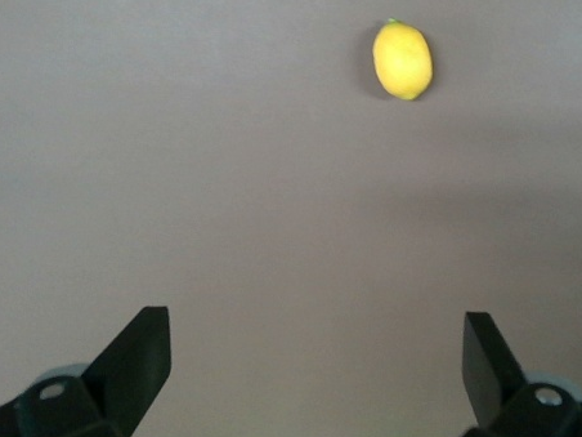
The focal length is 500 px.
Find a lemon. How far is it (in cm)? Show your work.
Pixel: (403, 65)
Opposite edges: (403, 22), (403, 98)
Apparent size = 98 - 22 = 76 px
True size: about 8.5 cm
Depth = focal length * true size / apparent size = 500 * 8.5 / 76 = 55.9 cm
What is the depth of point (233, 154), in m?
0.62
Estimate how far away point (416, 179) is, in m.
0.63
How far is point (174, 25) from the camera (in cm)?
60.1
